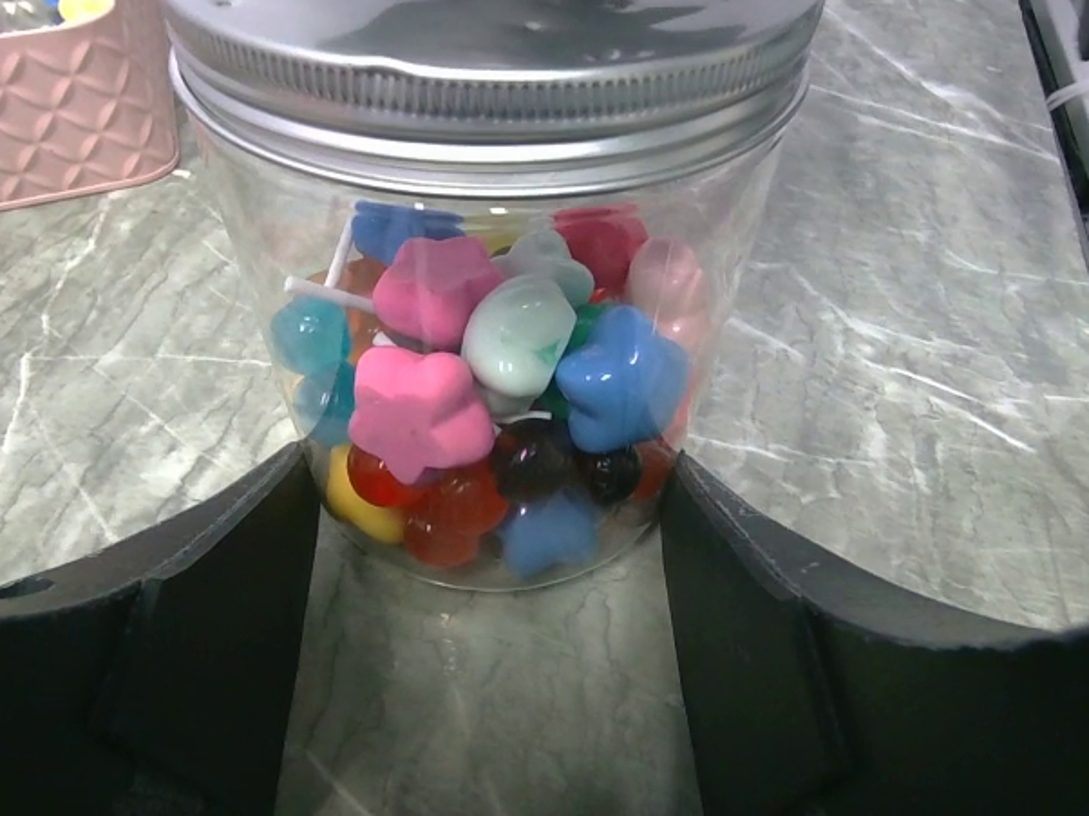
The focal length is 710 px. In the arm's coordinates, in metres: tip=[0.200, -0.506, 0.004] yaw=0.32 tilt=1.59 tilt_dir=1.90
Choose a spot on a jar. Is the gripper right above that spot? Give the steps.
Jar: at (492, 310)
Spot straight below the gripper: (497, 470)
Gap right in the image ≈ 0.002 m
Gap up in the image ≈ -0.020 m (as if seen from straight overhead; perspective puts the point's pixel above the landing spot)
Image right, in the arm's axes = (cos(yaw), sin(yaw)) = (cos(0.32), sin(0.32)) = (0.949, 0.315)
Image up, in the arm's axes = (-sin(yaw), cos(yaw)) = (-0.315, 0.949)
Move = gap right × image right + gap up × image up = 0.002 × (0.949, 0.315) + (-0.020) × (-0.315, 0.949) = (0.008, -0.018) m
Goal = tip + move = (0.200, -0.506) + (0.008, -0.018) = (0.208, -0.524) m
Distance to move = √(0.008² + (-0.018)²) = 0.01970 m
Lined up (within 0.02 m)? 0.01970 < 0.02, so yes
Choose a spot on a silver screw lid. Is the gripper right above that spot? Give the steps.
Silver screw lid: at (492, 38)
Spot straight below the gripper: (497, 470)
Gap right in the image ≈ 0.002 m
Gap up in the image ≈ -0.015 m (as if seen from straight overhead; perspective puts the point's pixel above the landing spot)
Image right, in the arm's axes = (cos(yaw), sin(yaw)) = (cos(0.32), sin(0.32)) = (0.949, 0.315)
Image up, in the arm's axes = (-sin(yaw), cos(yaw)) = (-0.315, 0.949)
Move = gap right × image right + gap up × image up = 0.002 × (0.949, 0.315) + (-0.015) × (-0.315, 0.949) = (0.007, -0.014) m
Goal = tip + move = (0.200, -0.506) + (0.007, -0.014) = (0.207, -0.520) m
Distance to move = √(0.007² + (-0.014)²) = 0.016 m
Lined up (within 0.02 m)? 0.016 < 0.02, so yes
